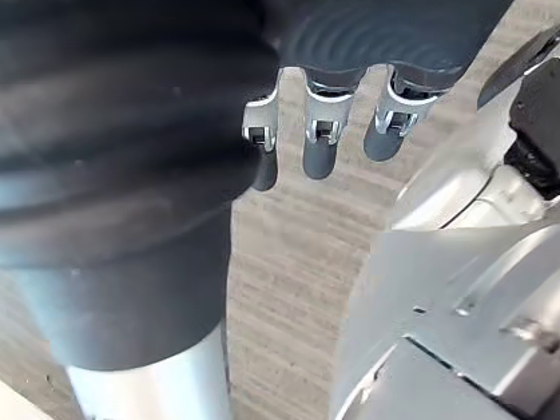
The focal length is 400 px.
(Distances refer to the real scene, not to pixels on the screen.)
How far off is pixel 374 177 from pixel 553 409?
600 millimetres

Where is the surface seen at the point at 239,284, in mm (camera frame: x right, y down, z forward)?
(-78, 146, 774)

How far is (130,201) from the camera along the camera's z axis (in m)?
0.05

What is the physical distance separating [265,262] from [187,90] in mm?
705

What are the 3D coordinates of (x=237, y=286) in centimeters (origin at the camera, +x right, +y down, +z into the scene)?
(-8.4, 15.2, 77.6)

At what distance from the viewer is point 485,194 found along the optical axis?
24.3 centimetres

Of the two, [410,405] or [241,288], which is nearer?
[410,405]

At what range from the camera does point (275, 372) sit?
0.78 meters

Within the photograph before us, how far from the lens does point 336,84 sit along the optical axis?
0.18 metres

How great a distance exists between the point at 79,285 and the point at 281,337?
2.448ft

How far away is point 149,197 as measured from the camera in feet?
0.18

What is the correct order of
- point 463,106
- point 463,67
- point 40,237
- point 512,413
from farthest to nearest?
point 463,106
point 463,67
point 512,413
point 40,237

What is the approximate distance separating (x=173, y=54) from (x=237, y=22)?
0.01 meters

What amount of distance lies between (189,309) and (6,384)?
130.8 centimetres

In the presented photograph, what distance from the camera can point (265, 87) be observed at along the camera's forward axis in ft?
0.23

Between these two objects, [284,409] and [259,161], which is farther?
[284,409]

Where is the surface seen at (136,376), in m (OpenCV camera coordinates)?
(-0.026, 0.030, 0.068)

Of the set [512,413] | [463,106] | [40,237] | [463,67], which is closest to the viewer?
[40,237]

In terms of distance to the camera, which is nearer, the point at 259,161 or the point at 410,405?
the point at 259,161

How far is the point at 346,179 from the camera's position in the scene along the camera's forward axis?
686 millimetres

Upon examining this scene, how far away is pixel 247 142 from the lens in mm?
68

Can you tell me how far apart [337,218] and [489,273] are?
58.4cm

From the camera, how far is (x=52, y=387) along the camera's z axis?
96.9 cm
